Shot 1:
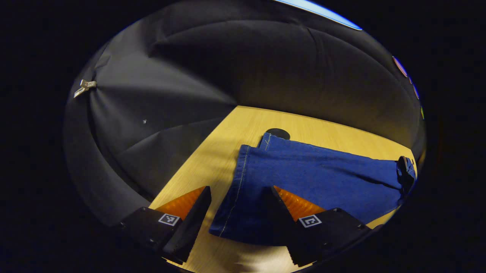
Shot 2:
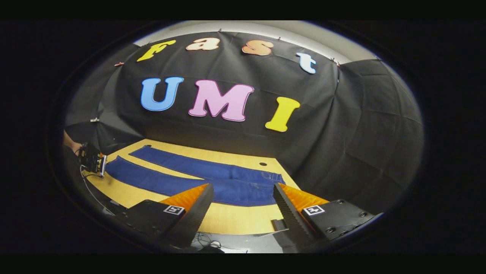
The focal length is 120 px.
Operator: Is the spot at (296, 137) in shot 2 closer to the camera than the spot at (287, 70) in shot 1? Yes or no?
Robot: No.
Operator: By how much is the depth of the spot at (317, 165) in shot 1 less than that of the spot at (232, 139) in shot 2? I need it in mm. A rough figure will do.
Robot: 567
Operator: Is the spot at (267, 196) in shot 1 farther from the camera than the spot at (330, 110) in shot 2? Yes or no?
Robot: No.
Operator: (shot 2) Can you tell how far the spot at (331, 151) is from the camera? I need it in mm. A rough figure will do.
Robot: 792
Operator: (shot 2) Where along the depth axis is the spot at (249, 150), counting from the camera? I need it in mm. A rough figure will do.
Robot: 804
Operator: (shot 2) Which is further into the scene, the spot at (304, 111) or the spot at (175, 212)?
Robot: spot at (304, 111)
